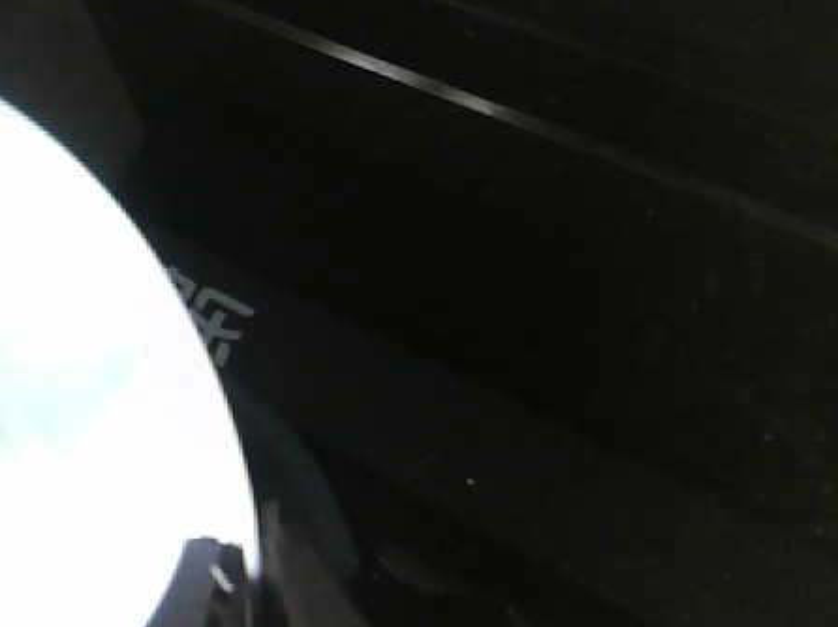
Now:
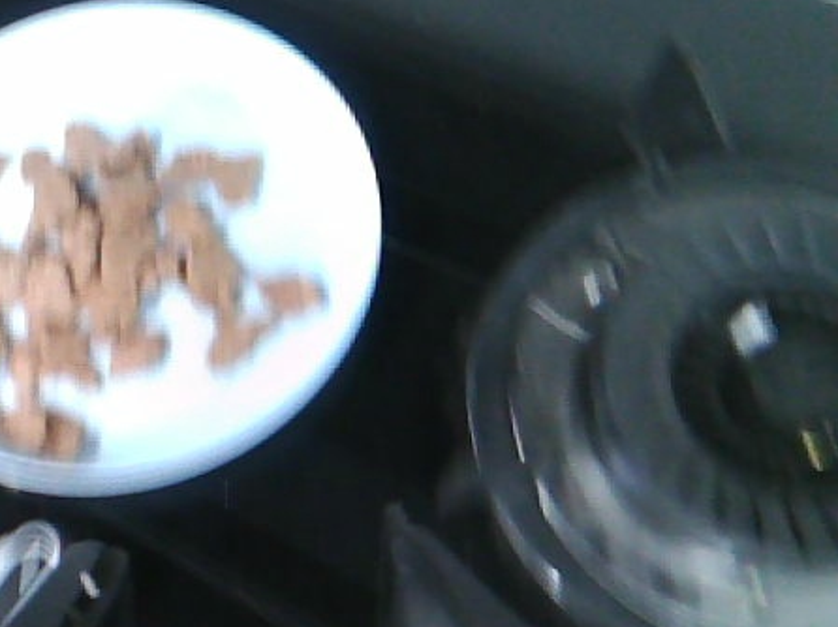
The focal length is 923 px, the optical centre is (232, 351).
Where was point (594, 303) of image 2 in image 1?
out of view
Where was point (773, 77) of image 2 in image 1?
out of view
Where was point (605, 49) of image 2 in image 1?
out of view
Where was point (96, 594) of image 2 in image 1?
on the gripper
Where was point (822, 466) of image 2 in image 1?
out of view
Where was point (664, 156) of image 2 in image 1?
out of view
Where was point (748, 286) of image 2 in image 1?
out of view
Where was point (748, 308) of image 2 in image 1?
out of view
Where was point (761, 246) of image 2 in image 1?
out of view
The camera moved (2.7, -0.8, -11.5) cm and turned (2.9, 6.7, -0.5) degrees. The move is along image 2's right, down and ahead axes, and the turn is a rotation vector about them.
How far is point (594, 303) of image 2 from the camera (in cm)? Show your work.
In image 1: out of view, so can't triangulate
Depth by eye ~ 28.8 cm
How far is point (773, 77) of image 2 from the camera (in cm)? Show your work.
In image 1: out of view, so can't triangulate
Depth by eye ~ 33.0 cm
